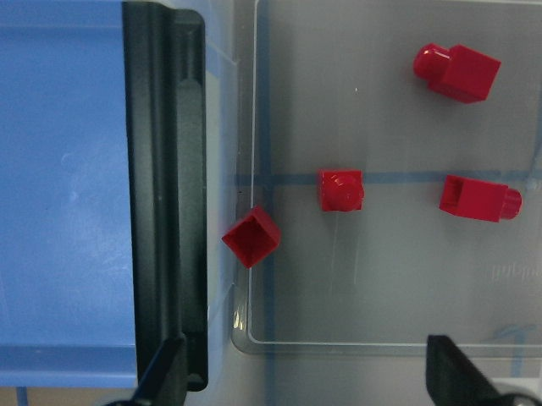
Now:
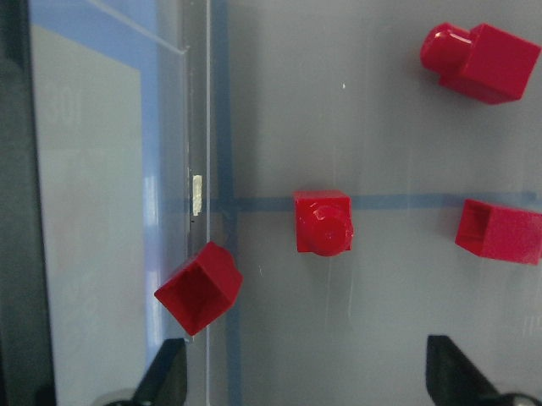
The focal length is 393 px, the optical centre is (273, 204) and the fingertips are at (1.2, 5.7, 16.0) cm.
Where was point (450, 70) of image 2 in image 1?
[435, 78]
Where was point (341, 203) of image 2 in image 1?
[355, 174]
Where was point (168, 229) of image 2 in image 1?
[225, 197]
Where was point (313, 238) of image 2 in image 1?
[335, 199]
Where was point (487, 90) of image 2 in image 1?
[462, 93]
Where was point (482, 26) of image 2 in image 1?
[457, 46]
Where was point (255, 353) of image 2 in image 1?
[285, 294]
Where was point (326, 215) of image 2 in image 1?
[344, 182]
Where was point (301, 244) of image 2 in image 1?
[325, 204]
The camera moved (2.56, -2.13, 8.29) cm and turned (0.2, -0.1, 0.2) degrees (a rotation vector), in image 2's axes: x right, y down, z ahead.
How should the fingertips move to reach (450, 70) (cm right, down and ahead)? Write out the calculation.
Same point in image 1: (435, 78)
Lens distortion: small
With the camera's turn undone = (435, 78) rotated by (-0.2, 0.1, -0.2) degrees = (435, 79)
Parallax in x = 435 - 450 = -15 px
Pixels from centre = 435 - 273 = 162 px
Depth = (focal length × move right - pixels from centre × move ahead) / parallax = (393 × 2.56 - 162 × 8.29) / (-15) = (1006.08 - 1342.98) / (-15) = -336.9 / (-15) = 22.5 cm
Right of the camera = (x - centre x) × depth / focal length = (450 - 273) × 22.5 / 393 = 10.1 cm
Down from the camera = (y - centre y) × depth / focal length = (70 - 204) × 22.5 / 393 = -7.7 cm
From the fingertips = (right, down, depth) - fingertips = (10.1, -7.7, 22.5) - (1.2, 5.7, 16.0) = (8.9, -13.4, 6.5) cm
Between the fingers? no
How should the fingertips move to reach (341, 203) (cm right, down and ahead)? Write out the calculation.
Same point in image 1: (355, 174)
Lens distortion: small
With the camera's turn undone = (355, 174) rotated by (-0.2, 0.1, -0.2) degrees = (356, 175)
Parallax in y = 175 - 203 = -28 px
Pixels from centre = 175 - 204 = -29 px
Depth = (focal length × move down - pixels from centre × move ahead) / parallax = (393 × (-2.13) - (-29) × 8.29) / (-28) = (-837.09 - (-240.41)) / (-28) = -596.68 / (-28) = 21.3 cm
Right of the camera = (x - centre x) × depth / focal length = (341 - 273) × 21.3 / 393 = 3.7 cm
Down from the camera = (y - centre y) × depth / focal length = (203 - 204) × 21.3 / 393 = -0.1 cm
From the fingertips = (right, down, depth) - fingertips = (3.7, -0.1, 21.3) - (1.2, 5.7, 16.0) = (2.5, -5.8, 5.3) cm
Between the fingers? no
